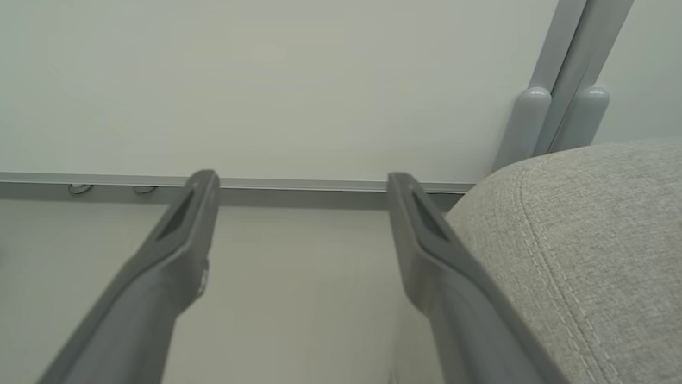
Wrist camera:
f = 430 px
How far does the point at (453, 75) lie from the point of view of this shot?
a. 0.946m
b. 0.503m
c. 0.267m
b. 0.503m
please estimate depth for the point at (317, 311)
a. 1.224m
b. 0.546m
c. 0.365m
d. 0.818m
b. 0.546m
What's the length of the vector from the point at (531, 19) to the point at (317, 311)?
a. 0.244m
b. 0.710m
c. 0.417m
c. 0.417m
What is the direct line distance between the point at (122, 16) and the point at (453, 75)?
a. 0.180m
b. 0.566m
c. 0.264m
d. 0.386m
d. 0.386m
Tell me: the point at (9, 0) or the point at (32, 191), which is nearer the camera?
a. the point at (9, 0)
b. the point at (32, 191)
a. the point at (9, 0)
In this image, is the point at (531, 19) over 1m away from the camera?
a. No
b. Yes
a. No
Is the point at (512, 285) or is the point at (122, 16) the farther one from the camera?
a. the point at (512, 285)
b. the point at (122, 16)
b. the point at (122, 16)
